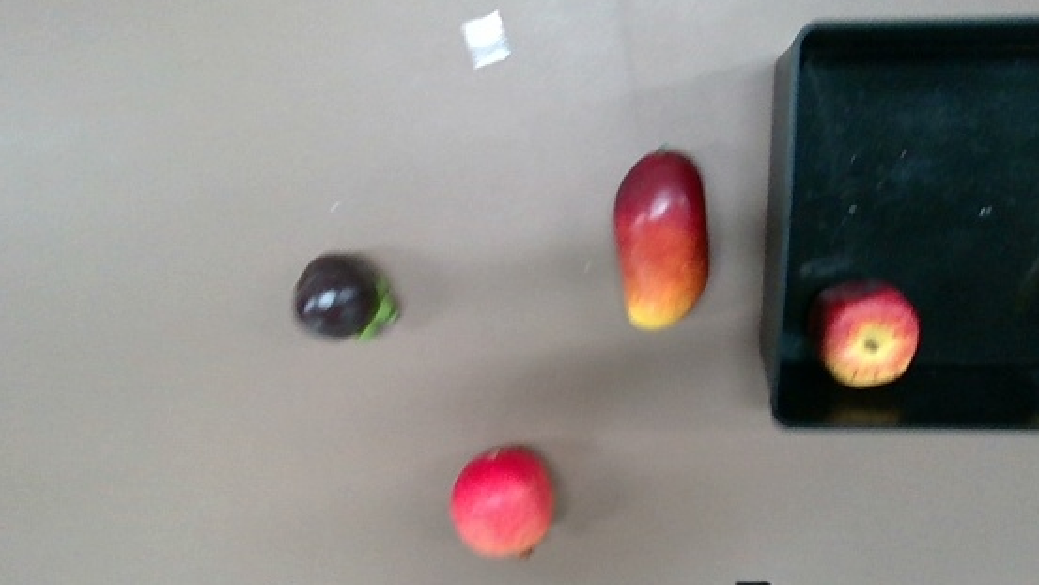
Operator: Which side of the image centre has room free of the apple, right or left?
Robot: left
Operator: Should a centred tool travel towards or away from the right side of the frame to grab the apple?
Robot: towards
